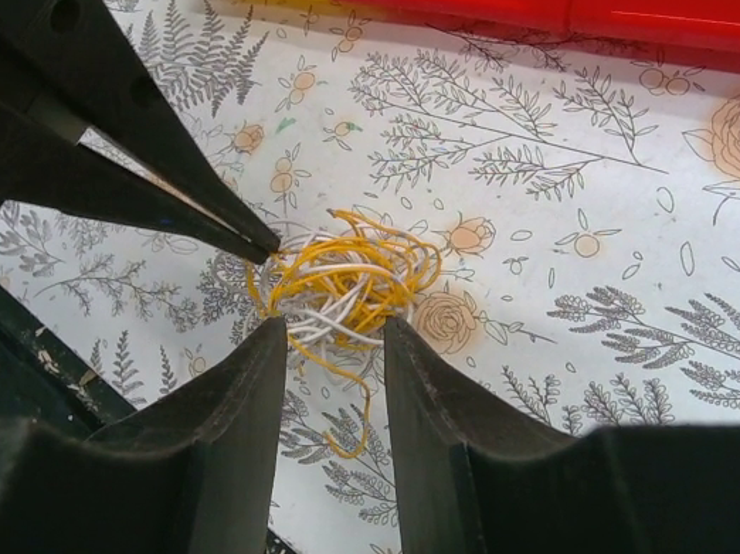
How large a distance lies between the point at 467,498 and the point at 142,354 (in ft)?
0.889

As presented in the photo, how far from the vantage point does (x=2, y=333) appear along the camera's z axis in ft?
1.135

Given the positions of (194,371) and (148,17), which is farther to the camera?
(148,17)

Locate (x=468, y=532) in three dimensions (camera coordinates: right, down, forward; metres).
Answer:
(0.010, 0.026, 0.058)

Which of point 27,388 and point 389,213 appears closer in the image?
point 389,213

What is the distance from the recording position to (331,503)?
23.4cm

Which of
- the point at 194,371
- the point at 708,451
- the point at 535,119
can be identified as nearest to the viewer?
the point at 708,451

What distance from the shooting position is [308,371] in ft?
0.833

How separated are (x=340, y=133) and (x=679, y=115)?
15.1cm

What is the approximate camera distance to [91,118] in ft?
0.438

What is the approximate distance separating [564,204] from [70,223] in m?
0.292

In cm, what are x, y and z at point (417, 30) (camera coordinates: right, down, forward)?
(2.4, -12.7, 28.4)

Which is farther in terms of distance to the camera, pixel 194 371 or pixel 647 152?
pixel 194 371

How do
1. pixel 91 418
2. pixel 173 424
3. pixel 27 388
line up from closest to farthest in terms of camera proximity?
pixel 173 424, pixel 91 418, pixel 27 388

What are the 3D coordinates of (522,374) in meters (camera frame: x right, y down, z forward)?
(0.059, 0.038, 0.221)

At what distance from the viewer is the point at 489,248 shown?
239 mm

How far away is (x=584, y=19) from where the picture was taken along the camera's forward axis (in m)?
0.217

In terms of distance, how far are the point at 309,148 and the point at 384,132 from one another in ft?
0.137

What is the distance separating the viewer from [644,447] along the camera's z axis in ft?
0.112

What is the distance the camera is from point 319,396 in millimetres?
249

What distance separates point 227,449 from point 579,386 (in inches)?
6.70

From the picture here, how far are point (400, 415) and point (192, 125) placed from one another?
27.0 cm

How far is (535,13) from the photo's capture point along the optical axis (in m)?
0.226
